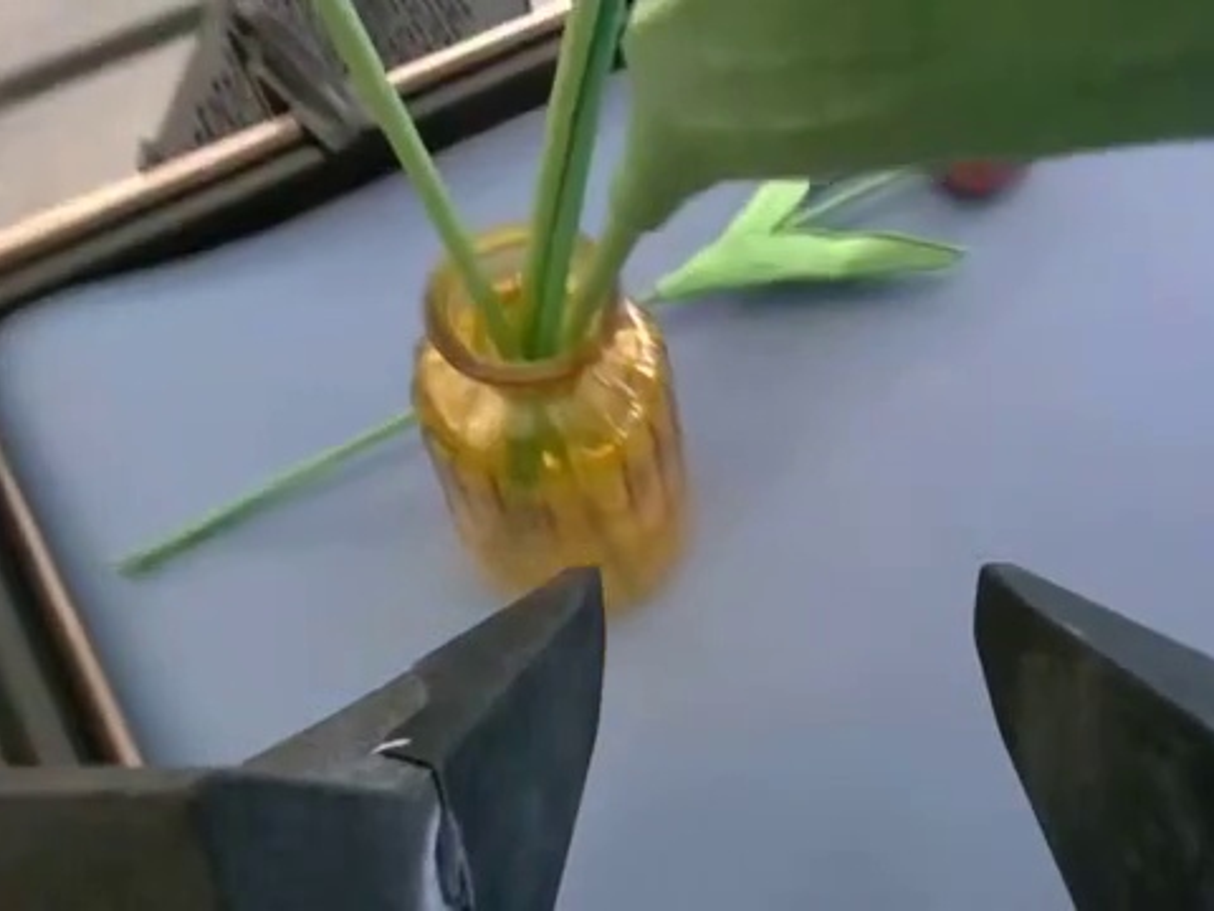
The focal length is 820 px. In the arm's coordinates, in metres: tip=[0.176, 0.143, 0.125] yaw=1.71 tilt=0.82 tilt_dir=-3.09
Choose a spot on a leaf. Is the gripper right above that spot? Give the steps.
Leaf: at (744, 261)
Going straight down, the gripper lands at: (715, 746)
Offset right in the picture ≈ 0.008 m
Offset up in the picture ≈ 0.152 m
Picture right, in the arm's axes = (cos(yaw), sin(yaw)) = (cos(1.71), sin(1.71)) = (-0.139, 0.990)
Picture up, in the arm's axes = (-sin(yaw), cos(yaw)) = (-0.990, -0.139)
Move = offset right * picture right + offset up * picture up = 0.008 * (-0.139, 0.990) + 0.152 * (-0.990, -0.139) = (-0.152, -0.013) m
New position = tip + move = (0.176, 0.143) + (-0.152, -0.013) = (0.024, 0.130) m
Length of the move = sqrt((-0.152)^2 + (-0.013)^2) = 0.153 m
Lined up (within 0.02 m)? 0.153 >= 0.02, so no
